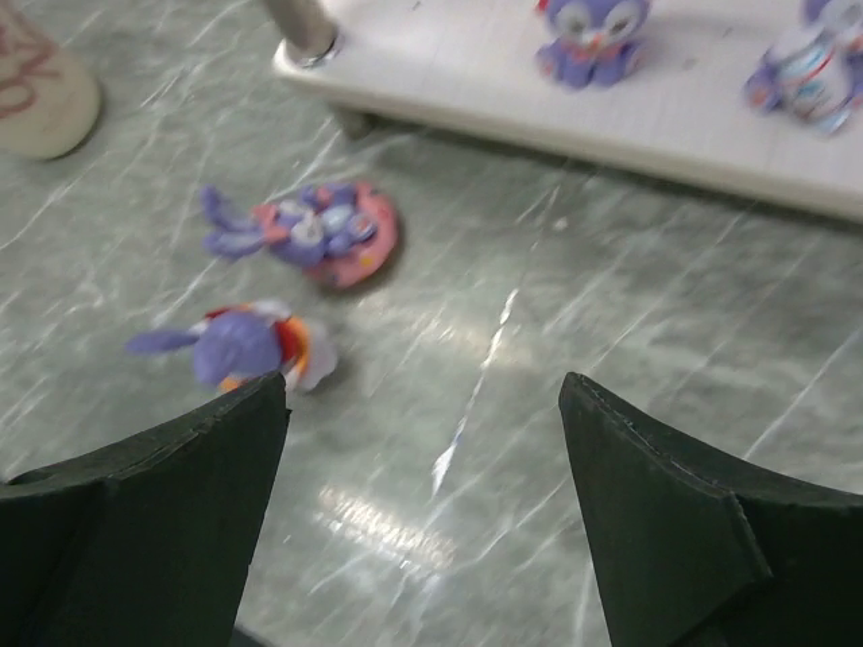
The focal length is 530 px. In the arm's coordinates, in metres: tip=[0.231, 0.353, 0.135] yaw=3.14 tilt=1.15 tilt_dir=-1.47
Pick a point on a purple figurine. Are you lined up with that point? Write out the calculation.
Purple figurine: pixel (595, 50)
Where the gripper would land if lowered straight down: (489, 420)
Gap right in the image ≈ 0.059 m
Gap up in the image ≈ 0.133 m
Image right, in the arm's axes = (cos(yaw), sin(yaw)) = (cos(3.14), sin(3.14)) = (-1.000, 0.002)
Image up, in the arm's axes = (-sin(yaw), cos(yaw)) = (-0.002, -1.000)
Move = gap right × image right + gap up × image up = 0.059 × (-1.000, 0.002) + 0.133 × (-0.002, -1.000) = (-0.059, -0.133) m
New position = tip + move = (0.231, 0.353) + (-0.059, -0.133) = (0.172, 0.220) m
Distance to move = √((-0.059)² + (-0.133)²) = 0.145 m
Lined up (within 0.02 m)? 0.145 ≥ 0.02, so no
